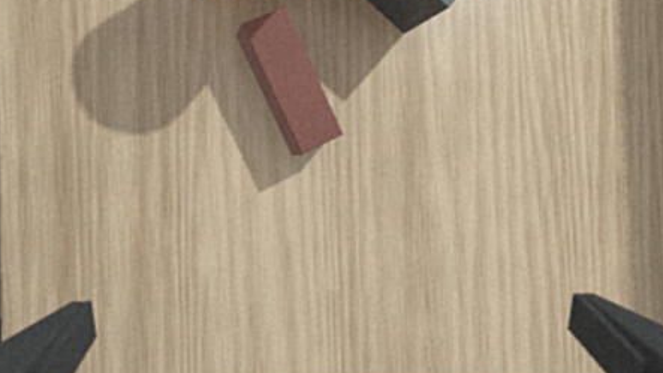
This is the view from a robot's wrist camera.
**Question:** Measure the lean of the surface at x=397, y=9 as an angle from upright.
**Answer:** 0 degrees

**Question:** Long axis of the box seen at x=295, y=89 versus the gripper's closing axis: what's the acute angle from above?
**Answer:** 65 degrees

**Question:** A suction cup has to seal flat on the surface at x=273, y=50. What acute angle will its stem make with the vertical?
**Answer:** 0 degrees

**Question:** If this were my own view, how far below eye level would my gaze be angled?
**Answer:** 72 degrees

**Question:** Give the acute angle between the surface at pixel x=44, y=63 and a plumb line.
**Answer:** 90 degrees

